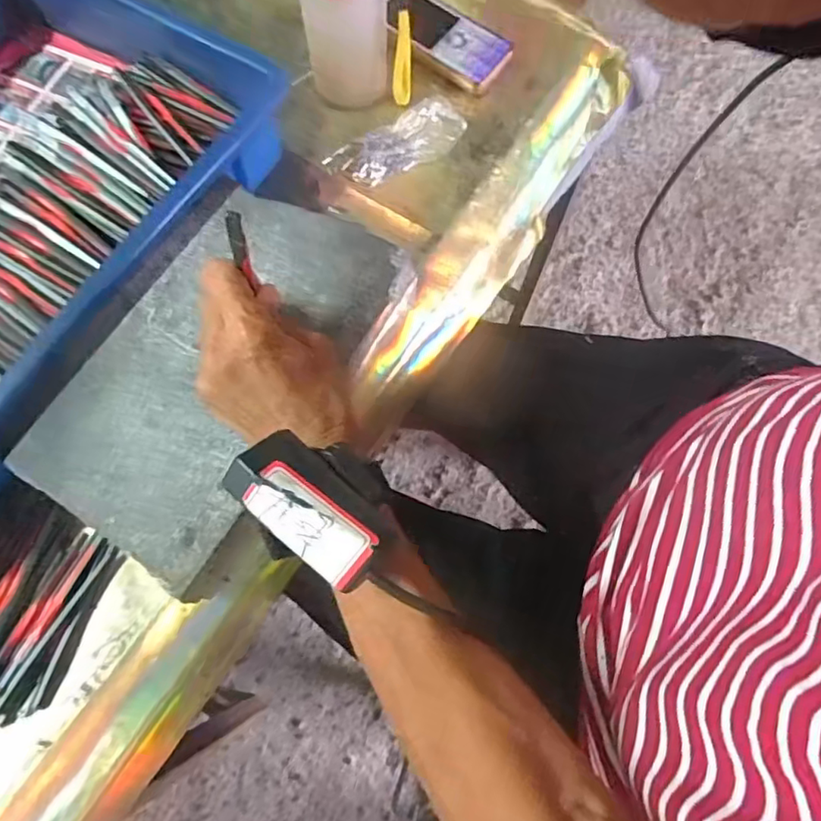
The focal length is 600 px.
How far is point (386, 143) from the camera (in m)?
0.468
